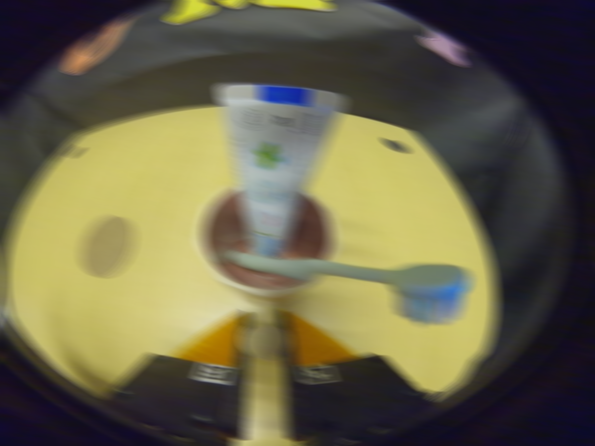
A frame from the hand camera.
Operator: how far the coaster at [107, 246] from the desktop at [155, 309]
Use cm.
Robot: 12.7 cm
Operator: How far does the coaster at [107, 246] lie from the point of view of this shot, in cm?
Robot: 17.0 cm
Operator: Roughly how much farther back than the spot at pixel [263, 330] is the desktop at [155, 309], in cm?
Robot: 5.2 cm
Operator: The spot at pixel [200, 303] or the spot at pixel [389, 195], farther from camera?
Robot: the spot at pixel [389, 195]
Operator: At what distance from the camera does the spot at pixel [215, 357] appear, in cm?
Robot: 7.2 cm
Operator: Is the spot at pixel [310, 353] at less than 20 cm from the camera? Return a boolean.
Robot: true
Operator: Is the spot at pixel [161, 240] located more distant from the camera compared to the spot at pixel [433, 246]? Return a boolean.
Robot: false
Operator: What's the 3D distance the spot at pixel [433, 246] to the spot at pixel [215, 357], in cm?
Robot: 30.7 cm
